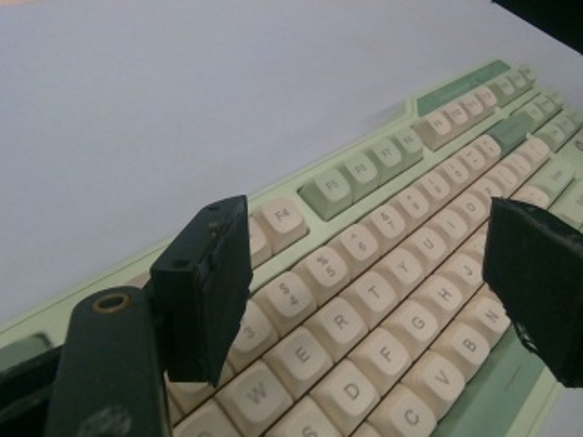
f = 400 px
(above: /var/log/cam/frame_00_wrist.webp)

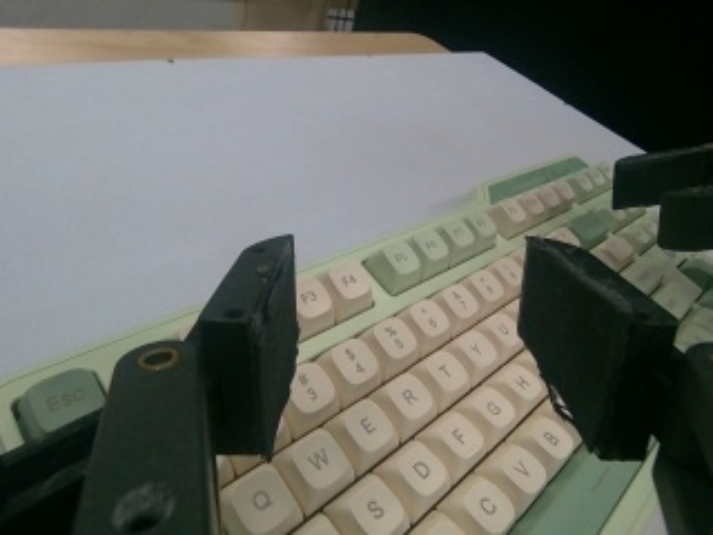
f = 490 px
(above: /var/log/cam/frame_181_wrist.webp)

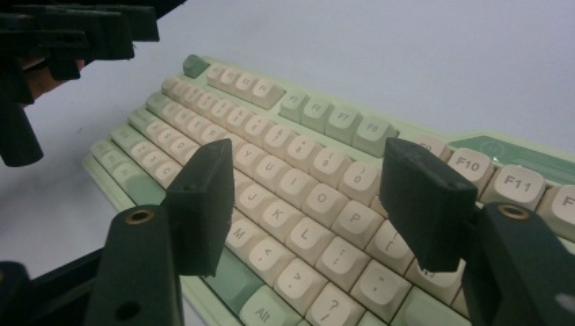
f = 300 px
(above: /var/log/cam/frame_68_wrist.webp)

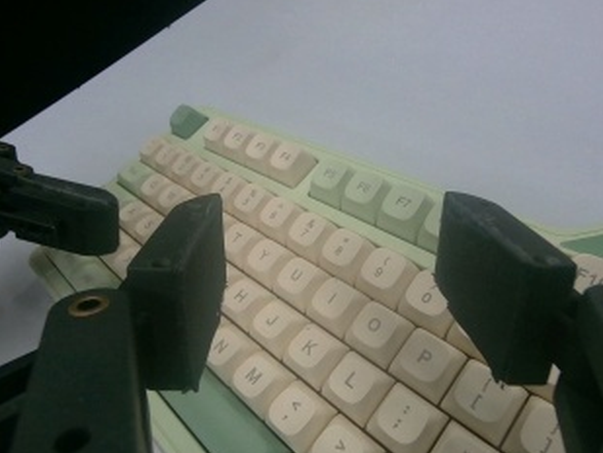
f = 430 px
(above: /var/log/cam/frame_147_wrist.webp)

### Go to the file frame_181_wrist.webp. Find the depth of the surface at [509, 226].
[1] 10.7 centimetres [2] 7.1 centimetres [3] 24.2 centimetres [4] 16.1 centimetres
[3] 24.2 centimetres

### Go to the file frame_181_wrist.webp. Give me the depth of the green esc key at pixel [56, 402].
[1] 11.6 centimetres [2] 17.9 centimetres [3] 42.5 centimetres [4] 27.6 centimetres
[1] 11.6 centimetres

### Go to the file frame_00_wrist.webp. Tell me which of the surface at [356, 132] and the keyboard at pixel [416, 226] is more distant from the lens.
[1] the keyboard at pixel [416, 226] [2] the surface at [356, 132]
[2] the surface at [356, 132]

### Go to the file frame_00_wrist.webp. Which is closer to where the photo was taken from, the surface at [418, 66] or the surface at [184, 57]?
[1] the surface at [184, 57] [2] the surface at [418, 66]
[1] the surface at [184, 57]

